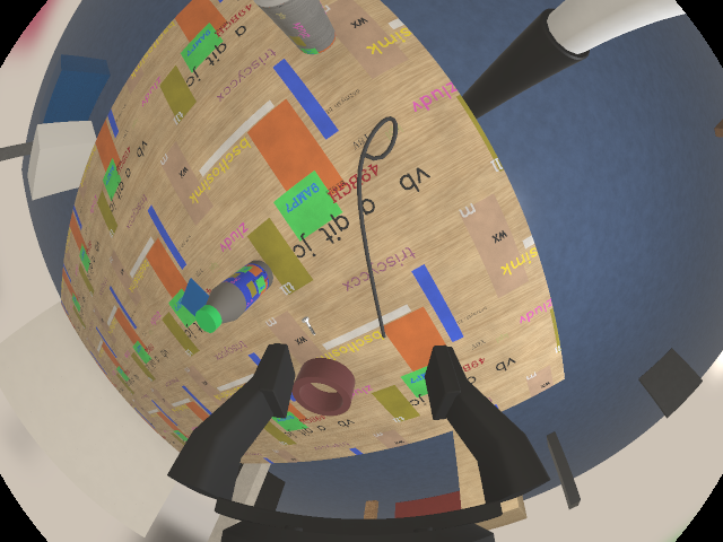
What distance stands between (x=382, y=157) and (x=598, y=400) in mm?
2517

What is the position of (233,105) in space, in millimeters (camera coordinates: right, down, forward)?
(-183, -236, 284)

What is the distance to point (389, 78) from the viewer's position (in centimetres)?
25.4

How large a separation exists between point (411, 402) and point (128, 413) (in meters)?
1.310

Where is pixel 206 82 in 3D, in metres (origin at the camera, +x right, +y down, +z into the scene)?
(-0.238, -0.289, 0.270)

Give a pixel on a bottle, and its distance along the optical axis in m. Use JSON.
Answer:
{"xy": [234, 295], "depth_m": 0.280}

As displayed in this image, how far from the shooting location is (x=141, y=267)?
414 millimetres

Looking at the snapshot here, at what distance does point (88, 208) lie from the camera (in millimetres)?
385

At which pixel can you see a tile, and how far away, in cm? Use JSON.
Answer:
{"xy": [193, 297], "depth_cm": 41.0}

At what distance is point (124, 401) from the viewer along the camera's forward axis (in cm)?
74.6

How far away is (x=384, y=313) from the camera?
0.373 meters

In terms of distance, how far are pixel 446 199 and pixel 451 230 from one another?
1.63 inches

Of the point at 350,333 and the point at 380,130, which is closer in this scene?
the point at 380,130

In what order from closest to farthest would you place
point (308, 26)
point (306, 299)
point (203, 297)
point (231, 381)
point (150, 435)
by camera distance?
point (308, 26) → point (306, 299) → point (203, 297) → point (231, 381) → point (150, 435)

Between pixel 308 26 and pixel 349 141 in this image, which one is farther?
pixel 349 141

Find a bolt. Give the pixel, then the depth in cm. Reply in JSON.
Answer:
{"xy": [306, 321], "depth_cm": 38.3}

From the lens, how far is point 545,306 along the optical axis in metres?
0.335

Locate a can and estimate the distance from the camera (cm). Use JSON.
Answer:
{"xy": [302, 23], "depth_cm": 16.9}

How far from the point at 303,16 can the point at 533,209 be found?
1124 millimetres

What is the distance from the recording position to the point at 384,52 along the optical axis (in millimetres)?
240

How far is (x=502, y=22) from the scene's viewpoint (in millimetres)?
626
